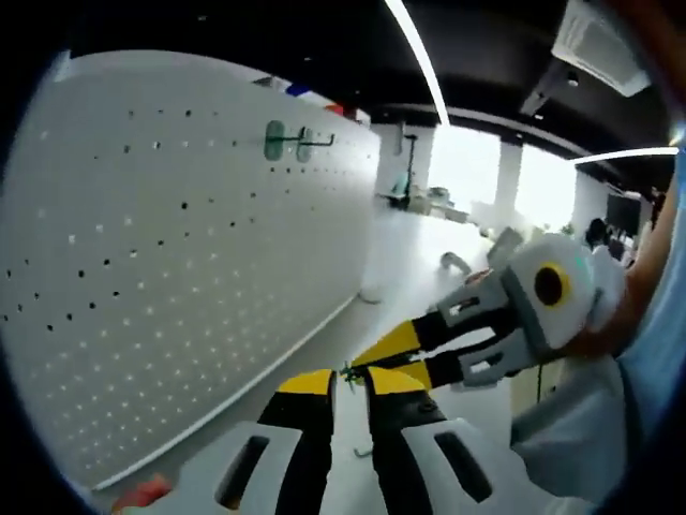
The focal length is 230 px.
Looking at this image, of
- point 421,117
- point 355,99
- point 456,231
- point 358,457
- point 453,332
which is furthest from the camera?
point 421,117

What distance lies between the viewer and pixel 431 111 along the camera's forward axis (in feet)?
12.559

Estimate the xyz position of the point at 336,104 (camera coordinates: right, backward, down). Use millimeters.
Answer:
(-217, -3677, -3087)

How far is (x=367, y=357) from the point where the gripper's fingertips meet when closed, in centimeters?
2.1

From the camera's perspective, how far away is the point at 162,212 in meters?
0.131

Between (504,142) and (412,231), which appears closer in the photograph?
(412,231)

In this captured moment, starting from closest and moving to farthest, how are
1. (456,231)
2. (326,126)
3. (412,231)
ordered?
(326,126) < (412,231) < (456,231)

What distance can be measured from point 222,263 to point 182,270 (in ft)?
0.147

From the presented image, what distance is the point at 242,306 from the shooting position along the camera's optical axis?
0.238 meters

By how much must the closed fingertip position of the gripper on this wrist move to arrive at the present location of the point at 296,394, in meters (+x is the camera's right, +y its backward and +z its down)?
(-0.017, 0.047, 0.001)

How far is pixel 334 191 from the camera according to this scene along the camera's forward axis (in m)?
0.342

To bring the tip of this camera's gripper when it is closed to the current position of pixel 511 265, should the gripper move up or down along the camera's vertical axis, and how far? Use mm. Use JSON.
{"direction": "up", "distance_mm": 49}

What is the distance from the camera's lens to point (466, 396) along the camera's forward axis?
0.279m

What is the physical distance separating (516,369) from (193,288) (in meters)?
0.269

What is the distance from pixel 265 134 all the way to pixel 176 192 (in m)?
0.108

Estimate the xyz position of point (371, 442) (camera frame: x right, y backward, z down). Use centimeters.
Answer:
(3.0, -21.6, 22.2)

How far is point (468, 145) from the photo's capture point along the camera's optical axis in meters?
4.141

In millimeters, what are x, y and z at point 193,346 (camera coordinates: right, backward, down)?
(-157, -183, 85)

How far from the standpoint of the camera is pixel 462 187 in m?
4.488

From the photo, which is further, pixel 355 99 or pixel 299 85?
pixel 355 99

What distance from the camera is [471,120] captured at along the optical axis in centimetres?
384.6

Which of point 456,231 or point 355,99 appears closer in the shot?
point 456,231

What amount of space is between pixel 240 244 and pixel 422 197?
3454 mm

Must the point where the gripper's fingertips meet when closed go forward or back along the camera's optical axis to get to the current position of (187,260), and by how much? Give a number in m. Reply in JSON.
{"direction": "forward", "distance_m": 0.039}

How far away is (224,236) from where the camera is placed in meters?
0.194

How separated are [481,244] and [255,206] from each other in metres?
1.342

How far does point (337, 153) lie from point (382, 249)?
0.605 m
